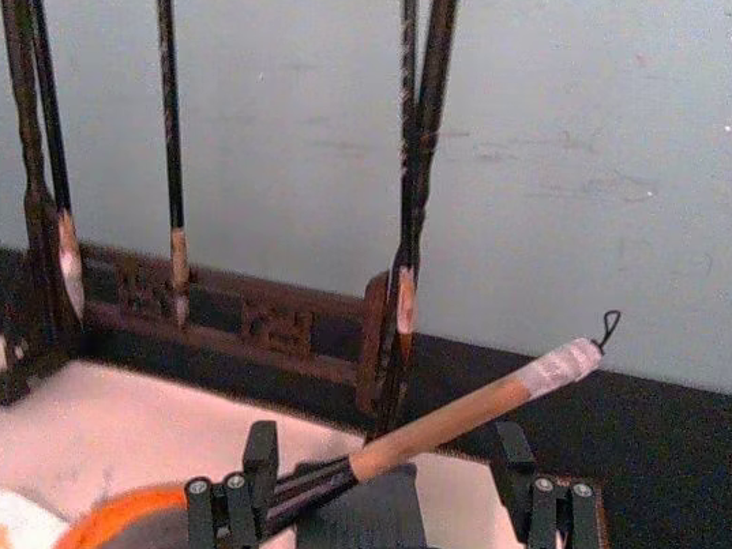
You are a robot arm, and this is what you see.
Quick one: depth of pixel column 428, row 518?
Approximately 305 mm.
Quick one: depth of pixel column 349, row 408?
Approximately 391 mm.
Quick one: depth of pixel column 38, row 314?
Approximately 371 mm.
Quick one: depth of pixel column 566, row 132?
Approximately 400 mm.
